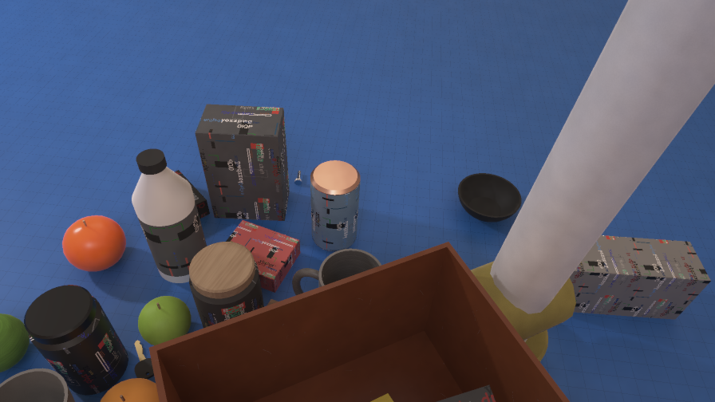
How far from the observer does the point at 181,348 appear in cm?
43.6

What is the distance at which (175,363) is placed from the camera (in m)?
0.448

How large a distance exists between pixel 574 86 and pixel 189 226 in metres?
0.850

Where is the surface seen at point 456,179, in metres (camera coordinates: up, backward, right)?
(0.036, -0.844, 0.167)

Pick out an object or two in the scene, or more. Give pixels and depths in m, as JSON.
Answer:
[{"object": "bottle", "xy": [167, 216], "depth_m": 0.584}, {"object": "jar", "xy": [77, 339], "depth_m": 0.492}, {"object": "bowl", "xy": [488, 197], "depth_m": 0.811}, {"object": "box", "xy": [638, 277], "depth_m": 0.610}]

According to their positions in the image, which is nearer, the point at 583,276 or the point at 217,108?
the point at 583,276

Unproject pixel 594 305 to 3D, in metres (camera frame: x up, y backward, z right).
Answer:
(-0.136, -0.655, 0.309)

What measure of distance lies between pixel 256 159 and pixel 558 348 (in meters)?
0.458

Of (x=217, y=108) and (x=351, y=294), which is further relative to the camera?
(x=217, y=108)

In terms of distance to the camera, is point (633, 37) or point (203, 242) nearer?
point (633, 37)

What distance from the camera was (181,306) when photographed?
0.596m

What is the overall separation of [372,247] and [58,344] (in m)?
0.403

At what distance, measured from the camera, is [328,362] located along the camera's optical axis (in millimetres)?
579

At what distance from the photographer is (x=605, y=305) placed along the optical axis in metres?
0.654

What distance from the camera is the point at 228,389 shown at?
521mm

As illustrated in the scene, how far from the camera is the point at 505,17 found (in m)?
1.284

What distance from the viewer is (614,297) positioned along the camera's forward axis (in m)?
0.640

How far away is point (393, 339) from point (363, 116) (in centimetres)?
47.6
